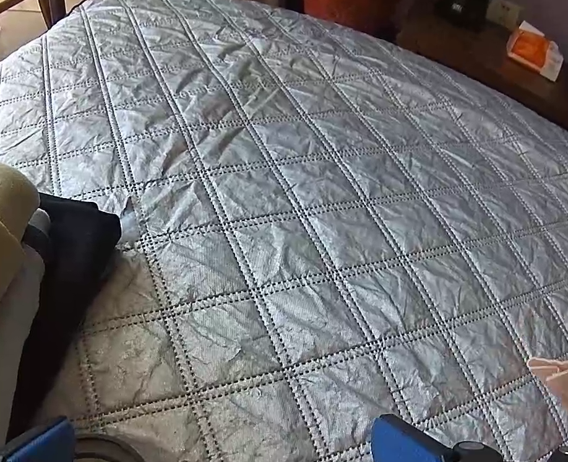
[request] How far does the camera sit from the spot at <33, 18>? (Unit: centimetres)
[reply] The camera is 134.0 centimetres from the spot at <33, 18>.
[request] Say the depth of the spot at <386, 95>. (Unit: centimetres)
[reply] 42.3 centimetres, roughly.
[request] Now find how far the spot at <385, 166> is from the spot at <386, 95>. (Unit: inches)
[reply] They're about 4.4 inches apart.
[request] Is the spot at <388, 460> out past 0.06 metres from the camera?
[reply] yes
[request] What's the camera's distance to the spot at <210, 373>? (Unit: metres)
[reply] Somewhere near 0.221 metres.
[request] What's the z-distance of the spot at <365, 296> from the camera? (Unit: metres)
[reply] Approximately 0.267 metres.
